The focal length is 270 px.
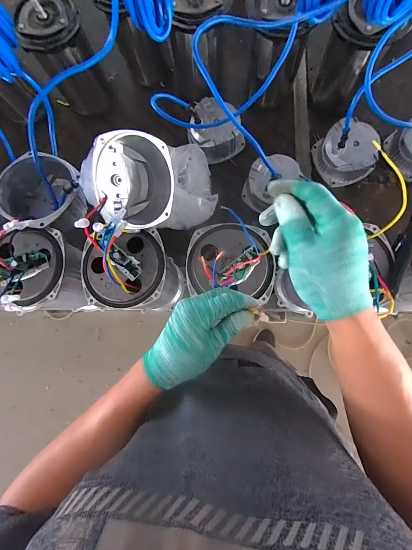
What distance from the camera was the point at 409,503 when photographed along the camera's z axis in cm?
26.6

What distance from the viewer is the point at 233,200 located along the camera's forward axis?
664mm

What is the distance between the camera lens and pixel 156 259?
420 mm

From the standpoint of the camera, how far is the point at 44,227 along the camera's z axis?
43.8 centimetres

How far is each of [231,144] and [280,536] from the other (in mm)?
665

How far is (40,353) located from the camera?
5.151 ft

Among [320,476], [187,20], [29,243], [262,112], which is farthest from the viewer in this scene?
[262,112]

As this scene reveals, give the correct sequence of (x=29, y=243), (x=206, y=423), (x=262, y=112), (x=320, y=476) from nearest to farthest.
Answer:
(x=320, y=476) < (x=206, y=423) < (x=29, y=243) < (x=262, y=112)

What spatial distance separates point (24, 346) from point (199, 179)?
161.7 cm

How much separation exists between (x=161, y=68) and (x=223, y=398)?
2.609 ft

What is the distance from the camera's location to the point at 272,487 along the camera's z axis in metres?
0.210

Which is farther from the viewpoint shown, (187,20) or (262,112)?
(262,112)

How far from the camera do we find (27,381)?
1.755 meters

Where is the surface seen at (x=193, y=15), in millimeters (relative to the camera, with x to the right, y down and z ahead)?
(-23, -501, 522)

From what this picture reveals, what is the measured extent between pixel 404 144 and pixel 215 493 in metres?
0.749

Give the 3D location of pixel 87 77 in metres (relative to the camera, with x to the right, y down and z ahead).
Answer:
(-0.308, -0.515, 0.706)

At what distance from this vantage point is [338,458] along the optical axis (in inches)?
9.44

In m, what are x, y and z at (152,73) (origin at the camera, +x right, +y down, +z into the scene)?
(-0.140, -0.528, 0.710)

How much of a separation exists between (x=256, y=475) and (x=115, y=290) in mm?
297

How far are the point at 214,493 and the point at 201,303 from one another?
0.174m

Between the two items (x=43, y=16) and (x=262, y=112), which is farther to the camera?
(x=262, y=112)

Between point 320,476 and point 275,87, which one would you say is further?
point 275,87

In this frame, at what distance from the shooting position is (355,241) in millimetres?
244
